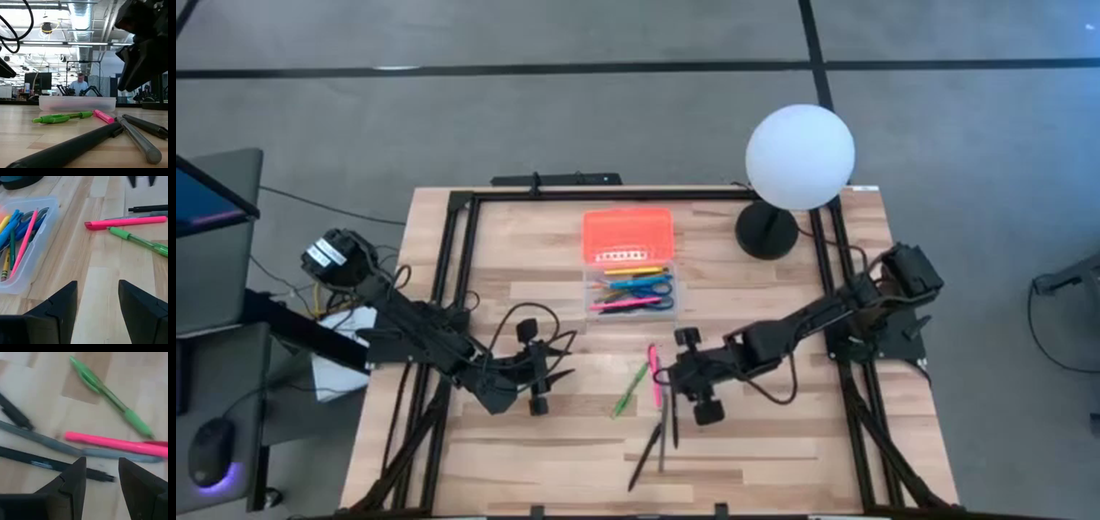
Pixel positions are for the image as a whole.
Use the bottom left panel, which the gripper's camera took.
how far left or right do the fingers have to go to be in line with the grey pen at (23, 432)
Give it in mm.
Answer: Around 78 mm left.
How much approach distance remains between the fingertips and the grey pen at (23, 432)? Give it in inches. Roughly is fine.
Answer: That'd be 2 in.
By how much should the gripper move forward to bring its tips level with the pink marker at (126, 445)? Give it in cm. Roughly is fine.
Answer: About 5 cm.
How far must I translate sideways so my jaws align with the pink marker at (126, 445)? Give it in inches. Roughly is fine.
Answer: Roughly 1 in right.
